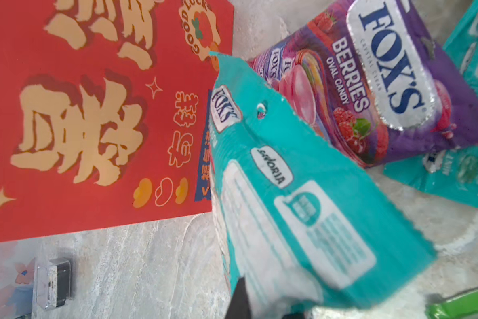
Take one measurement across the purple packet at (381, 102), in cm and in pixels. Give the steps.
True span ≈ 12.4 cm
Opposite edges: (319, 14), (418, 154)
Apparent span = √((418 − 319)² + (154 − 14)²) = 171 px
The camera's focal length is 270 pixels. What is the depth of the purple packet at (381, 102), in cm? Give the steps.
Depth = focal length × true span / apparent span = 270 × 12.4 / 171 = 19.6 cm
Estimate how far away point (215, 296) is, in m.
0.282
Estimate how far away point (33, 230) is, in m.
0.152
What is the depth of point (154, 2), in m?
0.202
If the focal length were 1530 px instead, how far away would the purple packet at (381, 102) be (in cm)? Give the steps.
Depth = focal length × true span / apparent span = 1530 × 12.4 / 171 = 110.9 cm
